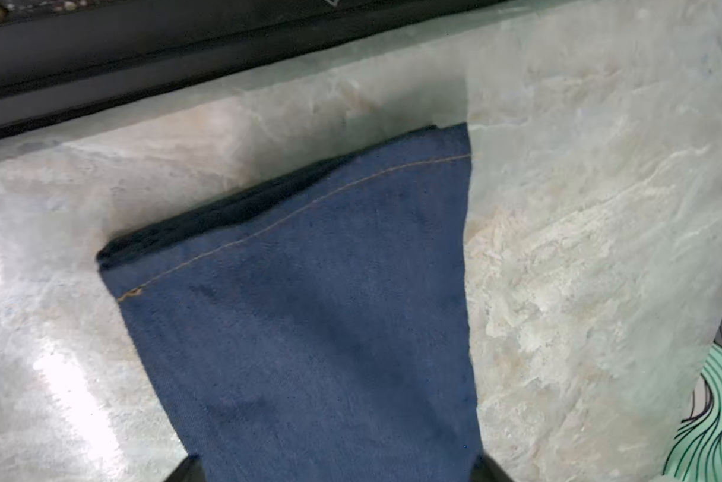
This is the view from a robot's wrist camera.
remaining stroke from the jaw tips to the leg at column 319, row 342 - 95 millimetres
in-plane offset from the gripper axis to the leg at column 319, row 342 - Left by 10 millimetres, down by 44 millimetres
